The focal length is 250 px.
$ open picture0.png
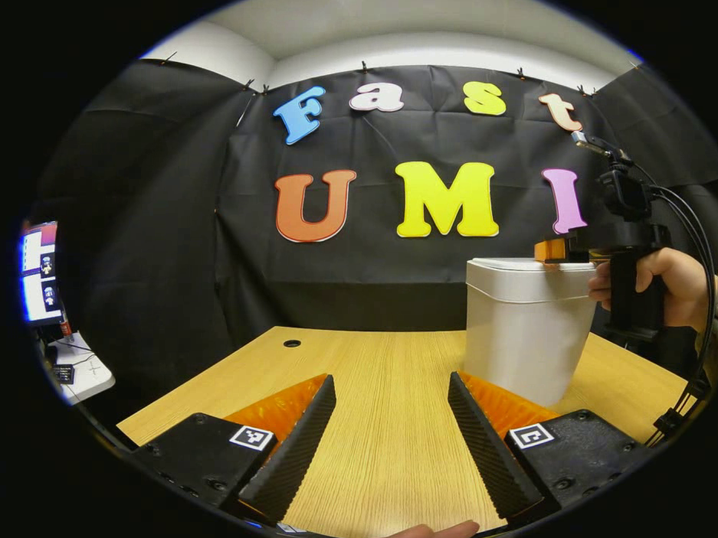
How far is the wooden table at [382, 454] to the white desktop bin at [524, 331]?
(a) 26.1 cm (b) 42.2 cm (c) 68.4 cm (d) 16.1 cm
(a) 26.1 cm
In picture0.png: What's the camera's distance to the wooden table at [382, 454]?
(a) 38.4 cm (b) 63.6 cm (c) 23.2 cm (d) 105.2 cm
(c) 23.2 cm
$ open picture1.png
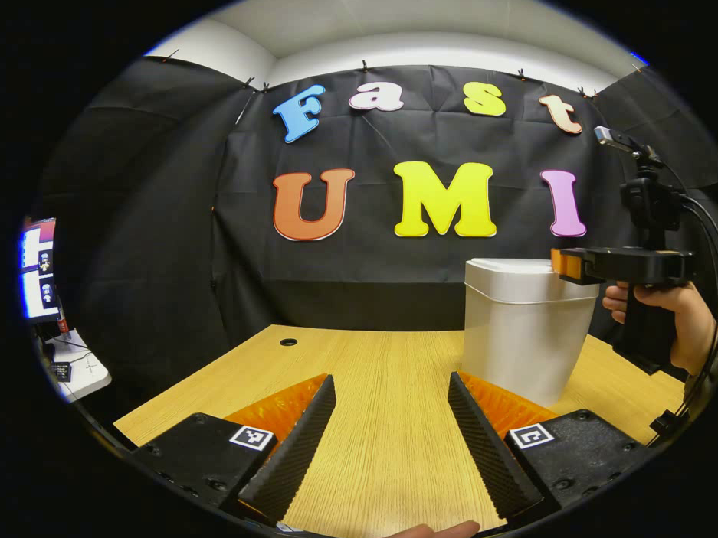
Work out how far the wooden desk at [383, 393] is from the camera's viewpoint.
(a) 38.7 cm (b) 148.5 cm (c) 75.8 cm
(a) 38.7 cm
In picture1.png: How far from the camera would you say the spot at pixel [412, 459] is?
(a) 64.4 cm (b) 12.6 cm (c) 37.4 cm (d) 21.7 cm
(d) 21.7 cm
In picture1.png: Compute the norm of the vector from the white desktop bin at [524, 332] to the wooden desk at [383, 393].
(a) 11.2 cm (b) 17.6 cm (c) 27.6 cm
(c) 27.6 cm
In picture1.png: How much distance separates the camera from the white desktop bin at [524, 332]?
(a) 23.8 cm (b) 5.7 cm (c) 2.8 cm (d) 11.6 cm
(a) 23.8 cm
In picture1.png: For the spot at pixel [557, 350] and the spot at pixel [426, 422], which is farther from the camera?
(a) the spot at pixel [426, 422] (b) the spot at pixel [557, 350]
(a) the spot at pixel [426, 422]
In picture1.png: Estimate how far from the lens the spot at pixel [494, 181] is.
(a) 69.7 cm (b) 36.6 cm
(a) 69.7 cm
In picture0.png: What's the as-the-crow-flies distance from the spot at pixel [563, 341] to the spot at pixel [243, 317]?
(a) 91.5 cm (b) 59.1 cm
(a) 91.5 cm
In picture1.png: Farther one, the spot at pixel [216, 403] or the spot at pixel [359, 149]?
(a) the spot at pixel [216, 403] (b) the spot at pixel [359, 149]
(b) the spot at pixel [359, 149]
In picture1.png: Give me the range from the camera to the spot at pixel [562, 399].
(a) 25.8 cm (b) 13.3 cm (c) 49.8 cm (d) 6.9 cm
(a) 25.8 cm
